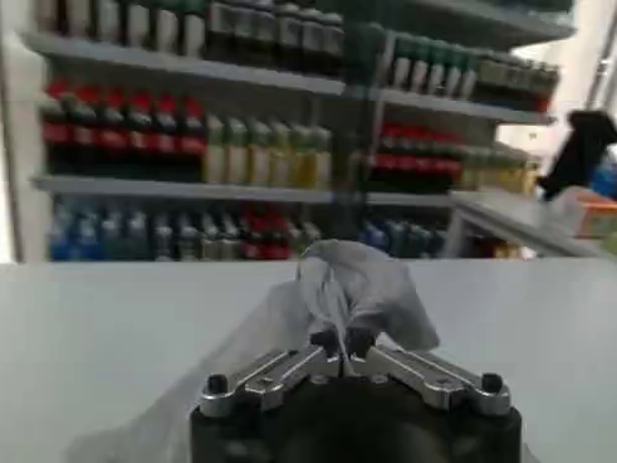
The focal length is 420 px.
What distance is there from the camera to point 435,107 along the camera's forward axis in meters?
1.500

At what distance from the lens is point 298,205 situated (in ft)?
5.220

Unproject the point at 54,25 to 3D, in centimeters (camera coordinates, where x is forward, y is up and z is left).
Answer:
(108.0, 53.0, 65.4)

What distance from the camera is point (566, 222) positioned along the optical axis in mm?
1077

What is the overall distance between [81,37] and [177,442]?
1.165m

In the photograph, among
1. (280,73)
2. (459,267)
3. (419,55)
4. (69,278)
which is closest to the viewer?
(69,278)

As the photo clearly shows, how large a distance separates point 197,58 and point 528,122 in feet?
4.286

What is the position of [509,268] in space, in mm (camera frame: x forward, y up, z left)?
(735, -67, -361)

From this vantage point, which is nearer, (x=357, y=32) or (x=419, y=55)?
(x=357, y=32)

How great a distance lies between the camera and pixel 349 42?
132.4cm

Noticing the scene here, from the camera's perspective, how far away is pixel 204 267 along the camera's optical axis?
574 millimetres

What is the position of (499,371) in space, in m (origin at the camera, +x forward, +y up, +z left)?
(0.425, -0.146, -0.200)

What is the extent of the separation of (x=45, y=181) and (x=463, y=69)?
1415mm

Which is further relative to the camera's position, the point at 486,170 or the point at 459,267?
the point at 486,170

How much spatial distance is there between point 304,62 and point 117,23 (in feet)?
1.798

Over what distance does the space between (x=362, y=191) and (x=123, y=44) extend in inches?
31.98

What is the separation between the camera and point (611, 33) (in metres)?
1.600

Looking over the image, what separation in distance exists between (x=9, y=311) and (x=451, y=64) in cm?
151.4

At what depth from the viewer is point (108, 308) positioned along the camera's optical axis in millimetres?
450

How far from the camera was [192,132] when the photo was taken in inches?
49.06

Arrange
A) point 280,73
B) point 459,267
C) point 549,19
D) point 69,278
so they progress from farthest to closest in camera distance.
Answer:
point 549,19
point 280,73
point 459,267
point 69,278

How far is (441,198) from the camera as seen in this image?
1.561m

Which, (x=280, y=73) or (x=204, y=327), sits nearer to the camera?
(x=204, y=327)
